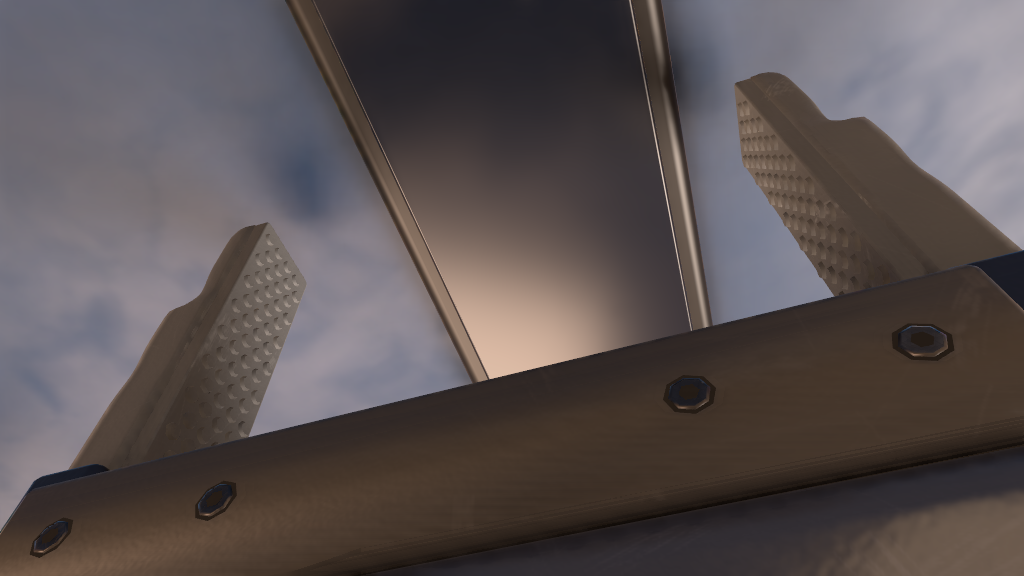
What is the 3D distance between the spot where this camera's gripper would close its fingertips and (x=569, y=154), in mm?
18

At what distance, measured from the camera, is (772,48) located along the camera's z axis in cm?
14.9

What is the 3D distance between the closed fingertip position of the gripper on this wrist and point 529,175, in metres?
0.008

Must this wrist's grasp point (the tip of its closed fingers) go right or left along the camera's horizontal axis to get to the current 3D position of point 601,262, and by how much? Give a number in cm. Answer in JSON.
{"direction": "right", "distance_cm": 2.6}

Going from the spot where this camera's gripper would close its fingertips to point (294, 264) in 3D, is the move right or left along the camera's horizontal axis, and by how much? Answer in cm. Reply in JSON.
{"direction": "left", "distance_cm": 5.2}

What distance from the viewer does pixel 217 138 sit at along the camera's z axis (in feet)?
0.52

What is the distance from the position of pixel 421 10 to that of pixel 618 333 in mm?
100

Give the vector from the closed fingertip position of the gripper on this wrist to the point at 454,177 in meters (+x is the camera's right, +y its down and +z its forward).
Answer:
(-0.011, -0.003, 0.000)

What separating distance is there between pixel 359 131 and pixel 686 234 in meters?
0.09

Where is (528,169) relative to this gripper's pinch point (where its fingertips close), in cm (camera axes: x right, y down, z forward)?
(0.7, -0.5, 0.0)

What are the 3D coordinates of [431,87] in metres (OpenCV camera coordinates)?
(-0.017, -0.043, 0.142)

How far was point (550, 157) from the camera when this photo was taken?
0.500ft

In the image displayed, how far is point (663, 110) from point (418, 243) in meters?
0.07

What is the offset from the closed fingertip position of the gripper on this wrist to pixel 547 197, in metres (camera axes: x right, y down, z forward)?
(0.011, 0.001, 0.004)

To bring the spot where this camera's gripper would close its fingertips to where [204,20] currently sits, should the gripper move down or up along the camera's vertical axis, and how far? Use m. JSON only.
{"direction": "up", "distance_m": 0.035}

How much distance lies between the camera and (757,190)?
0.561 feet

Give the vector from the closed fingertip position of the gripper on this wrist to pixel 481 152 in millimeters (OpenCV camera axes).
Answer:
(-4, -9, -3)

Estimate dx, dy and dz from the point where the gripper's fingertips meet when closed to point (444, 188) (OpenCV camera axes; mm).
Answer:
(-13, -1, 2)

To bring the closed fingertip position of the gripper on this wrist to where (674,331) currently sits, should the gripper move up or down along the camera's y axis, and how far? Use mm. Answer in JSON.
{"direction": "down", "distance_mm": 35}

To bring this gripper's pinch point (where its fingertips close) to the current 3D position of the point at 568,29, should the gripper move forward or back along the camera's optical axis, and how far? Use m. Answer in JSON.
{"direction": "back", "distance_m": 0.019}
